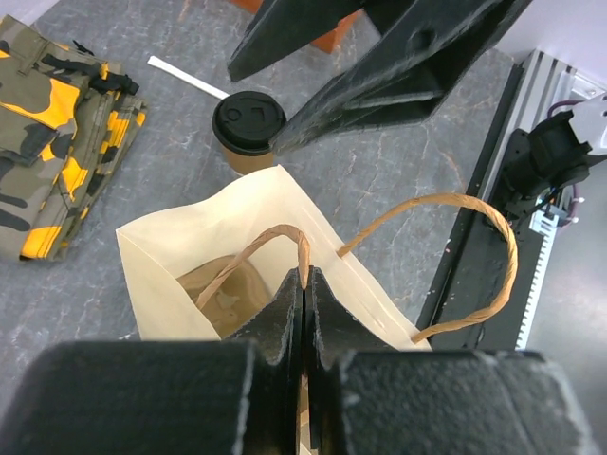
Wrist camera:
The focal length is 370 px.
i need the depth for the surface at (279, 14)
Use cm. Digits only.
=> 15.6
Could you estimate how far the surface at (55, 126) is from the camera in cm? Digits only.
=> 46.1
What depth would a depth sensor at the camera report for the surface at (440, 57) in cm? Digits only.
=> 15.8
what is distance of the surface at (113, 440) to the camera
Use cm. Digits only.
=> 2.9
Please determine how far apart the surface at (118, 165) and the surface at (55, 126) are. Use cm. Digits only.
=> 8.3
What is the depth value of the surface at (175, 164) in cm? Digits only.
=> 51.6
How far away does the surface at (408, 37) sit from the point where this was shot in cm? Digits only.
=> 13.0
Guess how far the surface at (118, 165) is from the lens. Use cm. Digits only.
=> 49.8
